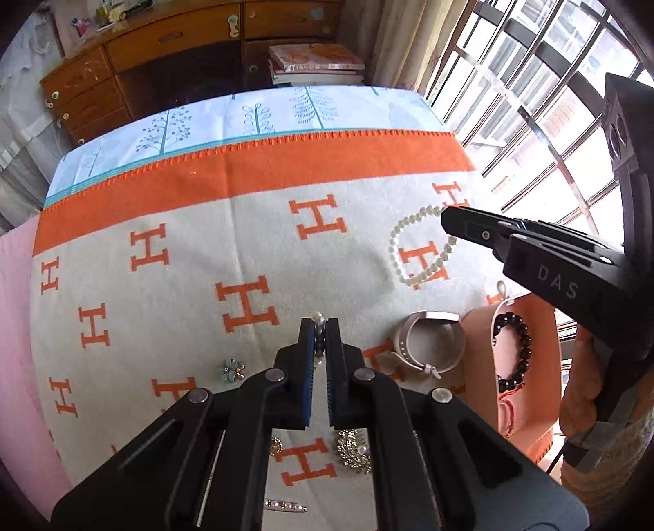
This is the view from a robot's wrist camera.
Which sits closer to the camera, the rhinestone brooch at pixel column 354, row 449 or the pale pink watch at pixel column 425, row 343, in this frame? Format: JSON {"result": "rhinestone brooch"}
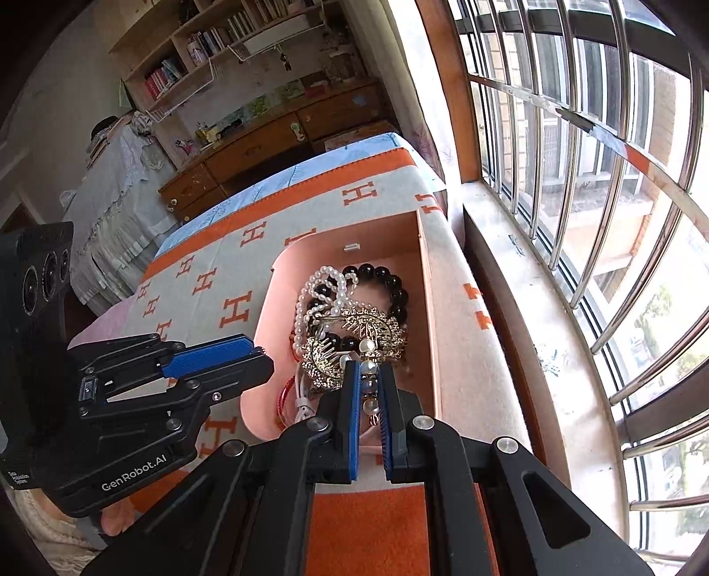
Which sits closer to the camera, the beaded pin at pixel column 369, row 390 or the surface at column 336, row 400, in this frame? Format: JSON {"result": "surface at column 336, row 400"}
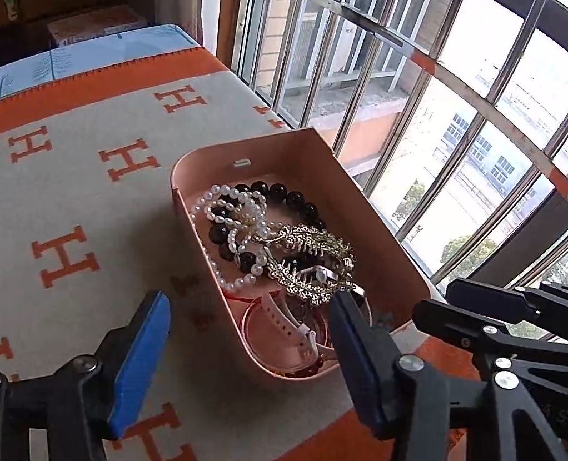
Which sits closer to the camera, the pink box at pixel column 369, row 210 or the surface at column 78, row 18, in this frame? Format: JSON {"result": "pink box at pixel column 369, row 210"}
